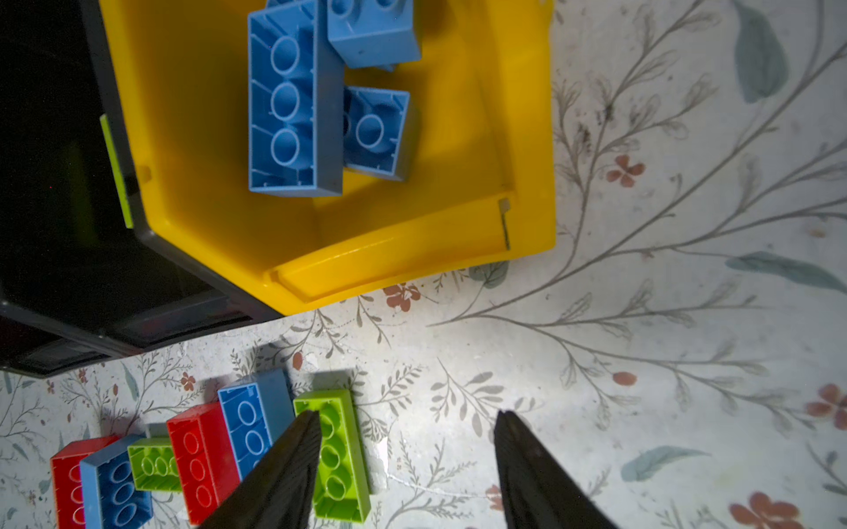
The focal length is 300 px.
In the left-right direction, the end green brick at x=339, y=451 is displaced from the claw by 0.040 m to the left.
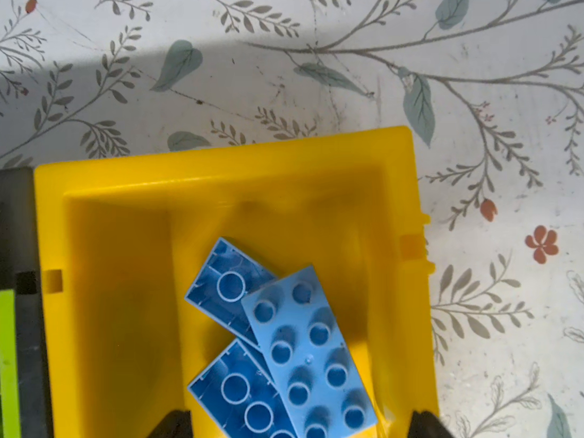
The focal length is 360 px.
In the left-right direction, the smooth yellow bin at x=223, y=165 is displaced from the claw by 0.027 m to the left.
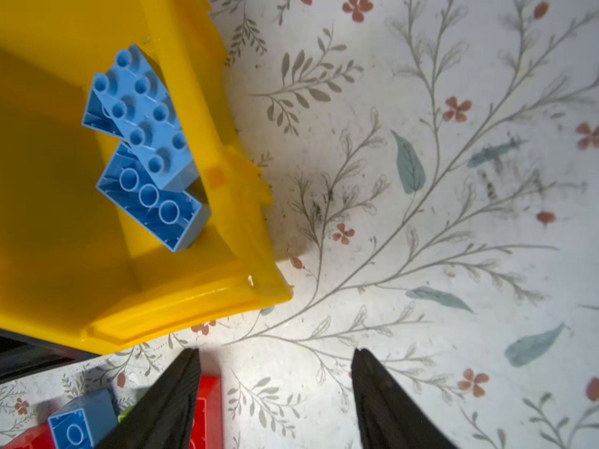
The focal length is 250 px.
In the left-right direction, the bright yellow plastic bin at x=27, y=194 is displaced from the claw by 0.129 m to the left.
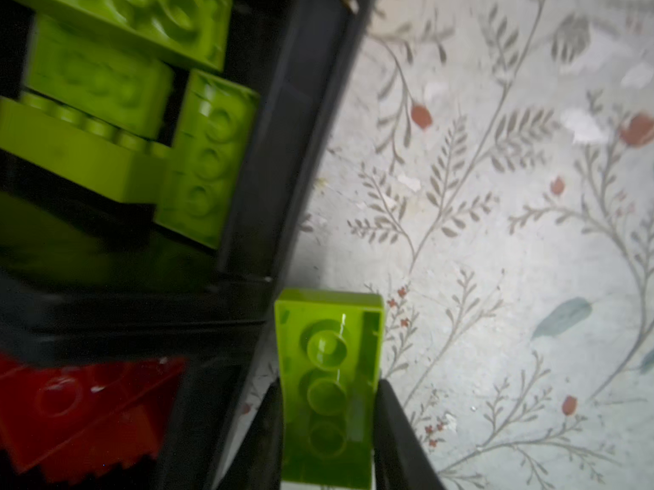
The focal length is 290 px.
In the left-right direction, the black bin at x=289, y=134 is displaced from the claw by 0.012 m to the left.
